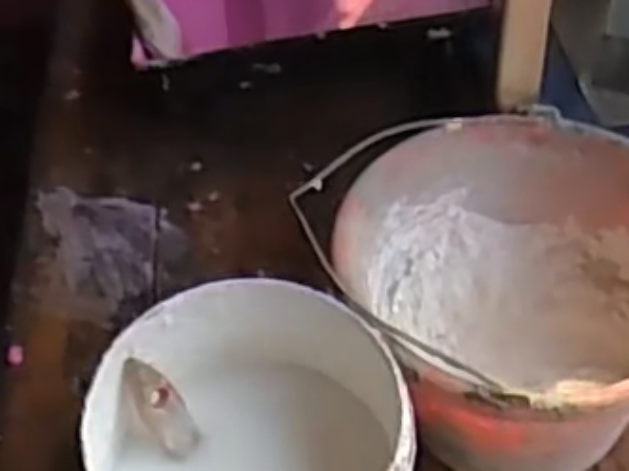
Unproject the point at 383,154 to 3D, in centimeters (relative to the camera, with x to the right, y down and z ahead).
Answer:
(4.8, -5.7, 76.6)

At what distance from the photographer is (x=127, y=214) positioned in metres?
0.965

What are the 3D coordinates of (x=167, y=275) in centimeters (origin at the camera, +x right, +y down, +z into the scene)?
(-12.2, 3.3, 90.8)

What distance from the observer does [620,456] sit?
0.770 meters

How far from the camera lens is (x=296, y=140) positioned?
99.0cm

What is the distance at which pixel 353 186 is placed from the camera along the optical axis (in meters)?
0.746

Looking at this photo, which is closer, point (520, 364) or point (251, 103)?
point (520, 364)

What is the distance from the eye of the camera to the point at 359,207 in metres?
0.745

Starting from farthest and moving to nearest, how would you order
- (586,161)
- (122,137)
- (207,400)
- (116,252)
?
(122,137)
(116,252)
(586,161)
(207,400)

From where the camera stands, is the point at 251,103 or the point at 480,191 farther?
the point at 251,103

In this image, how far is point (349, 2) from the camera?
108.1 centimetres

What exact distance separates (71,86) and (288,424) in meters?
0.572

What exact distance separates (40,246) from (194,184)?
0.145m

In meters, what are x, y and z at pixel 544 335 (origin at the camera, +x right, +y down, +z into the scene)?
(0.164, 0.072, 0.787)

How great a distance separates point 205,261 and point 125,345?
1.003ft

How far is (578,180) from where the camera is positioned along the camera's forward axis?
2.580 ft

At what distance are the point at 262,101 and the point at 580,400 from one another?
1.592 feet

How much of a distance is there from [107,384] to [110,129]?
475 millimetres

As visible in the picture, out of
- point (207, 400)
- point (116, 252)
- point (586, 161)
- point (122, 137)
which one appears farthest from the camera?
point (122, 137)

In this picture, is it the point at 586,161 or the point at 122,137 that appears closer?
the point at 586,161

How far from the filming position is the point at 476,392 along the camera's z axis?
0.616 meters

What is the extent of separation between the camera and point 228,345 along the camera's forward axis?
645 mm

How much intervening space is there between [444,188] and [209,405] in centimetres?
25.4
